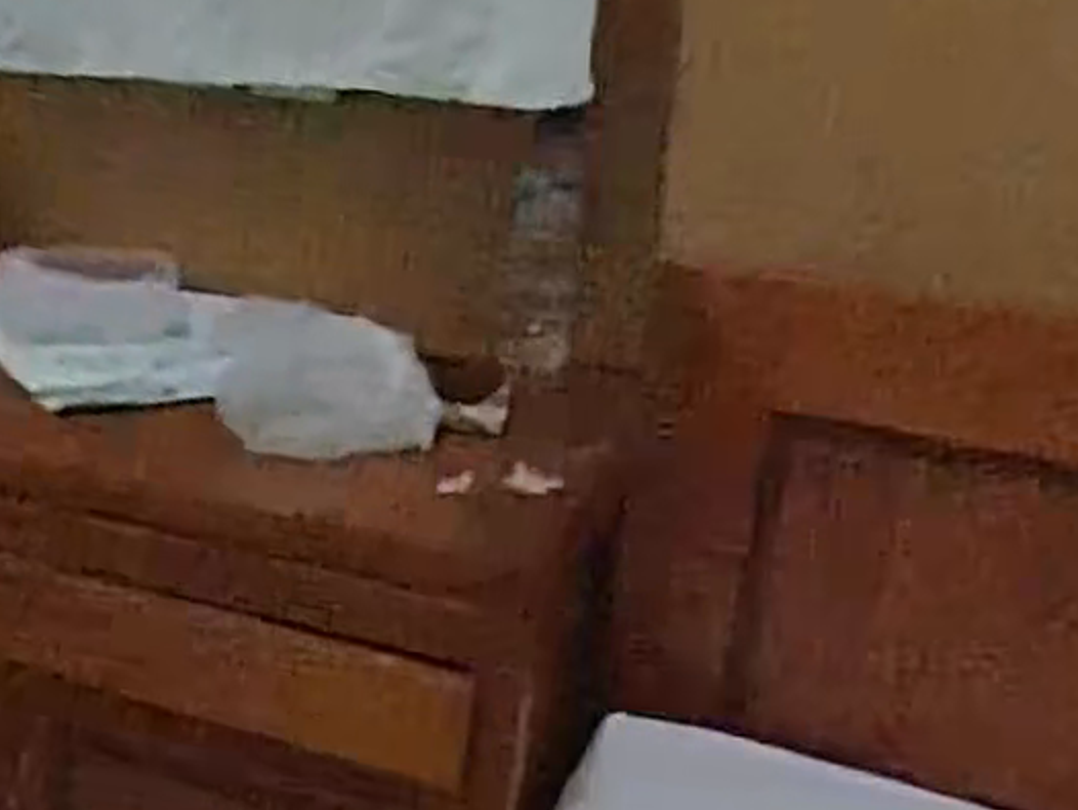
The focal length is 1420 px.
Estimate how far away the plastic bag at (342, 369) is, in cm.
107.3
